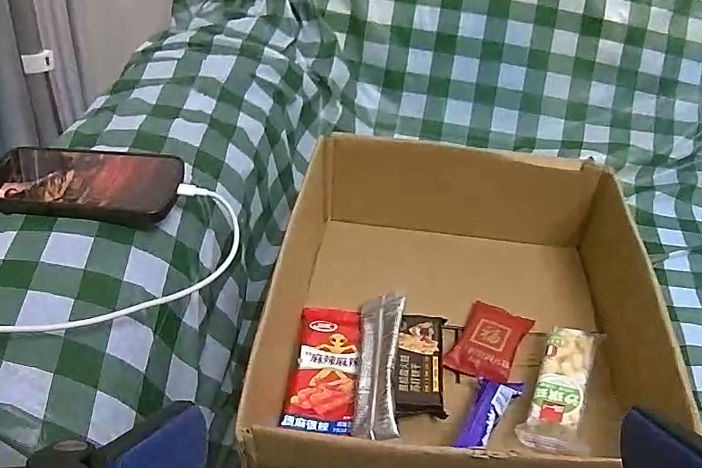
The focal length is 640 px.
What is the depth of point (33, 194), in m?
0.405
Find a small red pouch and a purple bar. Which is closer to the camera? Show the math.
Small red pouch: at (489, 339), depth ≈ 52.5 cm
Purple bar: at (489, 411), depth ≈ 44.5 cm
Comparison: 44.5 < 52.5
Answer: purple bar
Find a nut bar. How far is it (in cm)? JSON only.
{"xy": [560, 389], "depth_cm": 46.3}
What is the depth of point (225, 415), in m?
0.471
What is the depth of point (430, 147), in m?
0.592
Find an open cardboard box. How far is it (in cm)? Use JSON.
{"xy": [645, 283], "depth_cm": 47.4}
